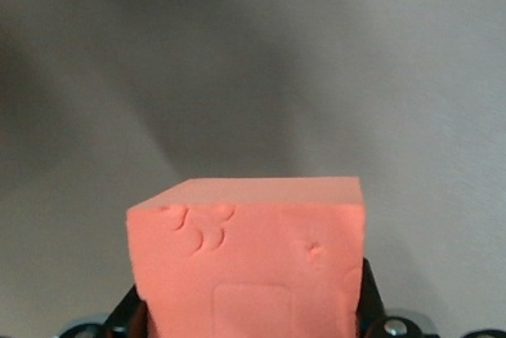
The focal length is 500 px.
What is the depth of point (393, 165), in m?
0.266
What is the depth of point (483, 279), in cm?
26.0
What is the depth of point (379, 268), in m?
0.270
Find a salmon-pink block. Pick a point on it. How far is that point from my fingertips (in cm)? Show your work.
Where the fingertips would meet: pixel (258, 280), depth ≈ 16.4 cm
Salmon-pink block: pixel (246, 263), depth ≈ 12.6 cm
Forward = object depth − fingertip depth = 12.6 − 16.4 = -3.8 cm
Right of the fingertips ≈ -0.1 cm
Down from the fingertips ≈ -1.8 cm
Total distance = √(forward² + right² + down²) = √((-3.8)² + (-0.1)² + (-1.8)²) = 4.2 cm
